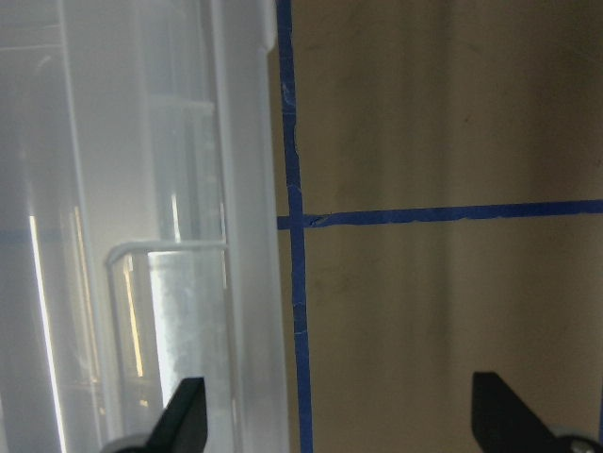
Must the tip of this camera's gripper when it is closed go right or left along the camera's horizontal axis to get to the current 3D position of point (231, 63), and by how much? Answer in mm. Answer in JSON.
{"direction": "left", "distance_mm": 43}

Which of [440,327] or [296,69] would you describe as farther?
[440,327]

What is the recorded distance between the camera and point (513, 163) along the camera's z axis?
31.4cm

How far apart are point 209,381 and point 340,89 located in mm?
207

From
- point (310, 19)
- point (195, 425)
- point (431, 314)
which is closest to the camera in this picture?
point (195, 425)

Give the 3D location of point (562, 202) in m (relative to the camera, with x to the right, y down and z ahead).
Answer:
(0.188, -0.018, 0.319)

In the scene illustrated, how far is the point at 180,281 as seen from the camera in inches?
9.04

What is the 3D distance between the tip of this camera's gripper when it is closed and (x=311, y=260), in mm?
168

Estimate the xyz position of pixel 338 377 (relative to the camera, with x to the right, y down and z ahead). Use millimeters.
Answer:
(27, 116, 339)

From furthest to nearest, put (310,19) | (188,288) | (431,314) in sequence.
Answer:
1. (431,314)
2. (310,19)
3. (188,288)

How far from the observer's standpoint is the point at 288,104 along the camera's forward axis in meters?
0.307

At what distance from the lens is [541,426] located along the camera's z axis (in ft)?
0.364

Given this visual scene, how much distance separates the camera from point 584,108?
0.309 metres

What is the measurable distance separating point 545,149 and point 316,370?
234 mm

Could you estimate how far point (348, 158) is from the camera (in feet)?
1.027

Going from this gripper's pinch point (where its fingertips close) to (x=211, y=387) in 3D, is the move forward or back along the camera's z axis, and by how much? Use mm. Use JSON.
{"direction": "forward", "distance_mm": 81}

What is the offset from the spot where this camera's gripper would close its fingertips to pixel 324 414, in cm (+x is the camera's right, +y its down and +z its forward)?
(0.5, 9.0, 18.3)

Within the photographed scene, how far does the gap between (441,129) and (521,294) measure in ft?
0.454

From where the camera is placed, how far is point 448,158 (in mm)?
313

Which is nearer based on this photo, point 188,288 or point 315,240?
point 188,288

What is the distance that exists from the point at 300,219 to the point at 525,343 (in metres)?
0.197

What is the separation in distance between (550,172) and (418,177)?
9.5 cm

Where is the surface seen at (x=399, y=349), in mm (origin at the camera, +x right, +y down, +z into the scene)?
(74, 94, 336)

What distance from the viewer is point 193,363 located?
238 mm

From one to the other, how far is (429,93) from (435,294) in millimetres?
146

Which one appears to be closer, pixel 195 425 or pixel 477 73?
pixel 195 425

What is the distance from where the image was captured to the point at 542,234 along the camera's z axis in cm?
32.2
